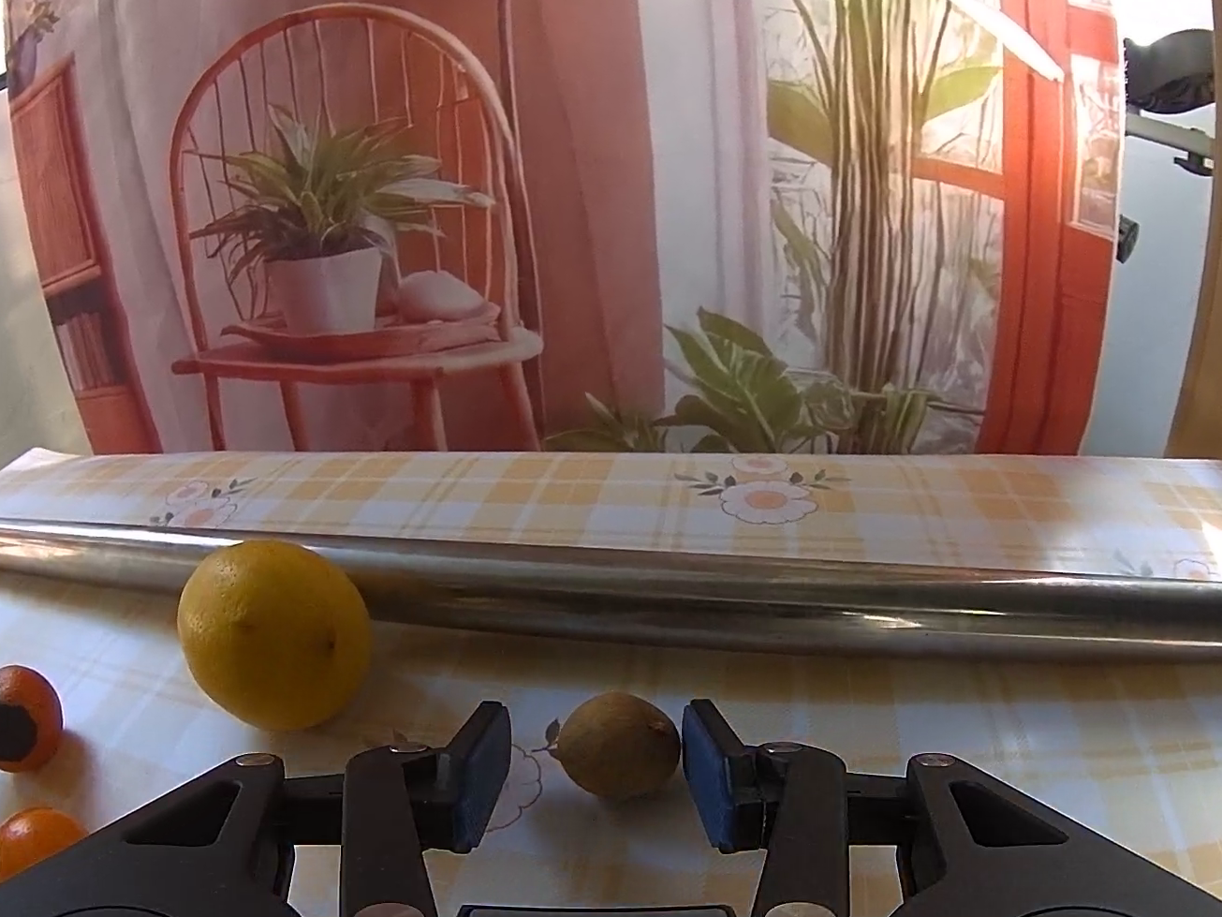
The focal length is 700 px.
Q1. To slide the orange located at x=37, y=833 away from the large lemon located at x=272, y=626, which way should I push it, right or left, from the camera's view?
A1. left

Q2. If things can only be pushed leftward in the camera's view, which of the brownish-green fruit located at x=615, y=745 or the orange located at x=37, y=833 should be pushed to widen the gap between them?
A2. the orange

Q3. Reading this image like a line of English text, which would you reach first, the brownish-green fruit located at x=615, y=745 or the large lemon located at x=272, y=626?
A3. the large lemon

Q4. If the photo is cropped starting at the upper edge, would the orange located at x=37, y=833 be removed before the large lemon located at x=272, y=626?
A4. no

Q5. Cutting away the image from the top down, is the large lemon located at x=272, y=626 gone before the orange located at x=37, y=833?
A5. yes

